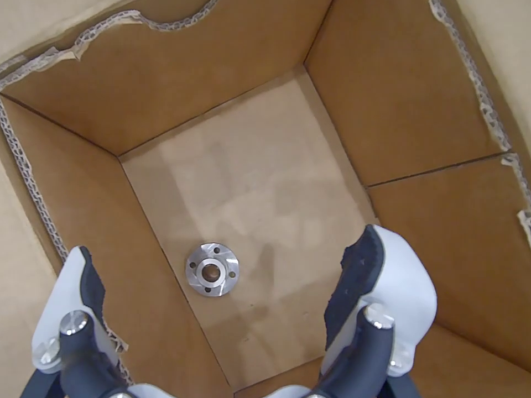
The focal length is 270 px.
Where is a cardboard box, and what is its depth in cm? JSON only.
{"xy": [410, 106], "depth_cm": 16.1}
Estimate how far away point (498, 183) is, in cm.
12.8
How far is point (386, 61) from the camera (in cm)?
16.0
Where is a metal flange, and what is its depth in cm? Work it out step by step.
Pixel: (212, 277)
Opposite edges: (185, 269), (239, 269)
Size in pixels = 239 - 185 = 54 px
Real size ≈ 5.6 cm
Distance from the camera = focal length · real size / size in pixels = 270 · 5.6 / 54 = 28.0 cm
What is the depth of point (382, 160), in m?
0.217
